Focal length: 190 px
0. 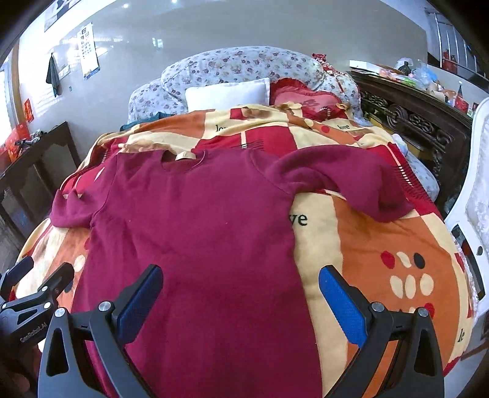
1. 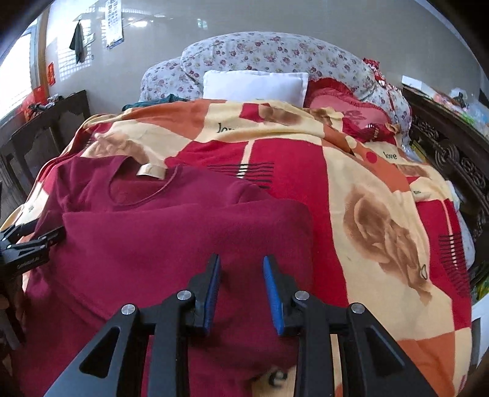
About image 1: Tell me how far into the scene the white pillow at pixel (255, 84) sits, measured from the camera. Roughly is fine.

approx. 55cm

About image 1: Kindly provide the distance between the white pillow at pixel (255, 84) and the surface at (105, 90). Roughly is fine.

approx. 135cm

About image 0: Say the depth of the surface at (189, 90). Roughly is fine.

approx. 78cm

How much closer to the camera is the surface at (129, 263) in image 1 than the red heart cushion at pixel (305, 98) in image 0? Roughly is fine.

61cm

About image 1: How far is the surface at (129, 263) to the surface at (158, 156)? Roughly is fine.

approx. 21cm

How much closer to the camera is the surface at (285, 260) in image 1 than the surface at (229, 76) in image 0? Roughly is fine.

64cm

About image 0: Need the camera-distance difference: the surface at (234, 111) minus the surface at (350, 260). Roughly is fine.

approx. 30cm

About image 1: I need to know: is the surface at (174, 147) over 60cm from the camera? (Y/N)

N

